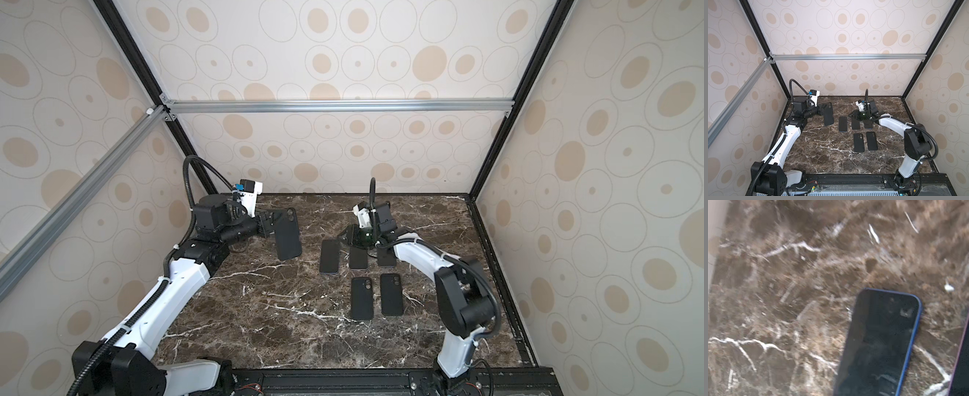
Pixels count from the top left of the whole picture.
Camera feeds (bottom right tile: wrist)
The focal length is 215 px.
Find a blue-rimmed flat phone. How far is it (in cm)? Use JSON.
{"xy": [875, 369], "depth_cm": 22.0}
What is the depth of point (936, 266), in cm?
20.2
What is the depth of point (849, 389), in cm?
23.9
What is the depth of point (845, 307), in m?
0.27
